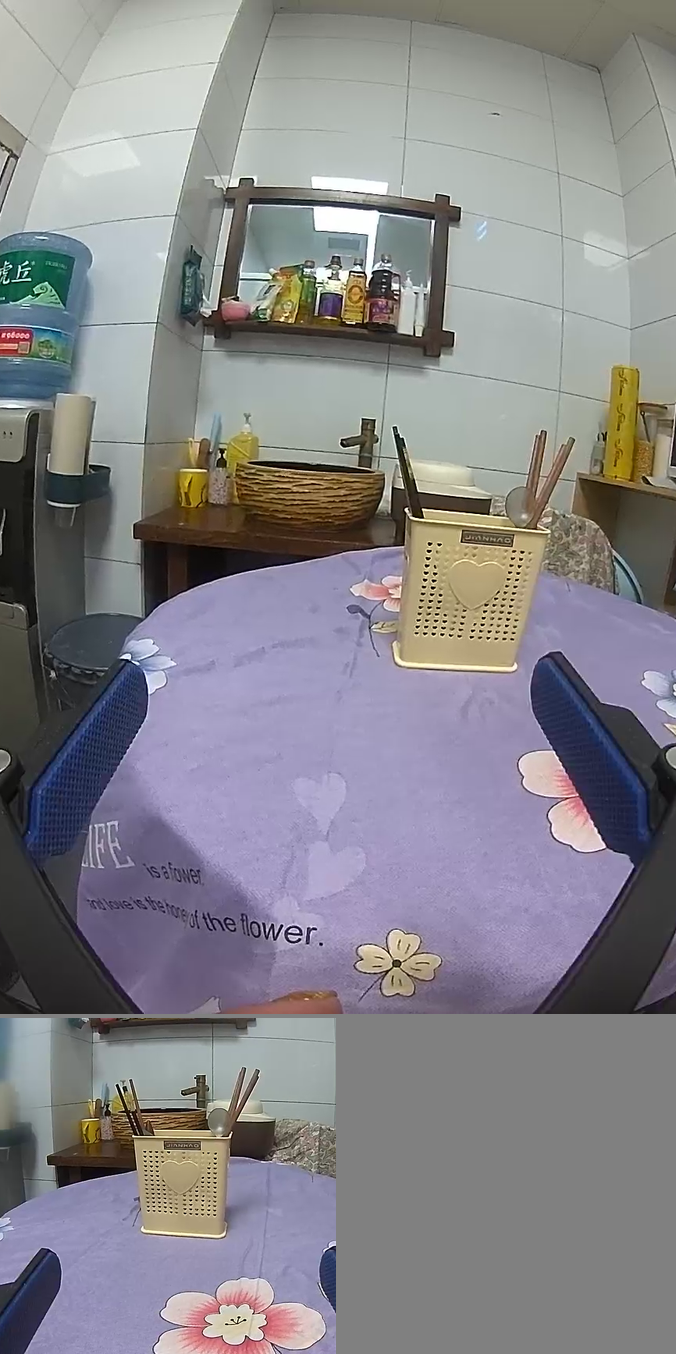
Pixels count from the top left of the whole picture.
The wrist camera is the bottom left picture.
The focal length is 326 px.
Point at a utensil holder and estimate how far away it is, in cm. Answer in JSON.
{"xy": [183, 1187], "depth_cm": 46.8}
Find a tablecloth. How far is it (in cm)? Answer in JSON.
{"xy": [105, 1266], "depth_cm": 39.5}
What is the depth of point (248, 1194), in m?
0.660
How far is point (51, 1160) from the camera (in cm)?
112.6
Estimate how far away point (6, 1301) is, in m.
0.072
